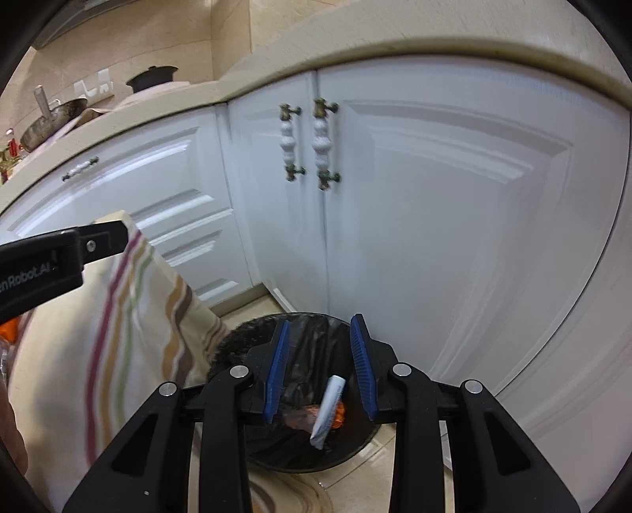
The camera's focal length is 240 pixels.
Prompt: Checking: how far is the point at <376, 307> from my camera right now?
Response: ~356 mm

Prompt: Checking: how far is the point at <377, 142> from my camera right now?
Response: ~229 mm

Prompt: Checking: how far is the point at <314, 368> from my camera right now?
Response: ~402 mm

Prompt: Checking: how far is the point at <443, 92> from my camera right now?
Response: ~143 mm

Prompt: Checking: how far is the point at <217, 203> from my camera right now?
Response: ~646 mm

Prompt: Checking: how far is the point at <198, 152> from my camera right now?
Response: ~537 mm

